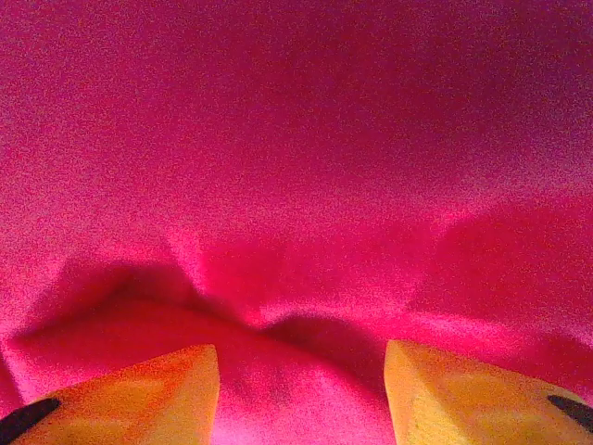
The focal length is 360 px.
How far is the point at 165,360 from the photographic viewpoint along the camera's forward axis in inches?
3.21

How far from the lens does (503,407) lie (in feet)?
0.200

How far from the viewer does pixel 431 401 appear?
0.063 meters

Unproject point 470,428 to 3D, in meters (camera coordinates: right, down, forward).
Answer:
(0.027, 0.032, 0.055)

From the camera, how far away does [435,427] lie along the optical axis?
0.202ft

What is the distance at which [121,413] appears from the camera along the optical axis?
62 mm

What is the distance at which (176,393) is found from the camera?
2.62 inches

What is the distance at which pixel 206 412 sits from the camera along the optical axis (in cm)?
8.3

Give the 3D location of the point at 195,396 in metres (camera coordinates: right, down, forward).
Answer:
(-0.022, 0.036, 0.075)

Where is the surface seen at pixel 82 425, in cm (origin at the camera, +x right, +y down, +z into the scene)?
(-3.5, 3.3, 5.9)

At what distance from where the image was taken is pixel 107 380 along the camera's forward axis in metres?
0.072

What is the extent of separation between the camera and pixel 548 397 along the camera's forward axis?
0.206 feet
